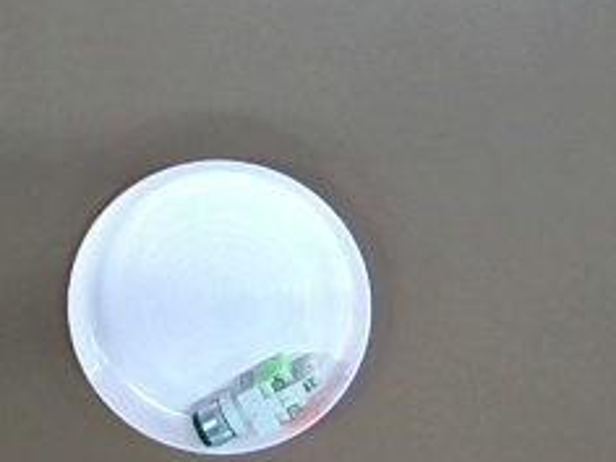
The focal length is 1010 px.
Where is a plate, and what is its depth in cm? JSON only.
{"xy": [217, 264], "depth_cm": 62.6}
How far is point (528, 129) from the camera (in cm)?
61.3
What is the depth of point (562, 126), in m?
0.613
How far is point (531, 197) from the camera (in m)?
0.619
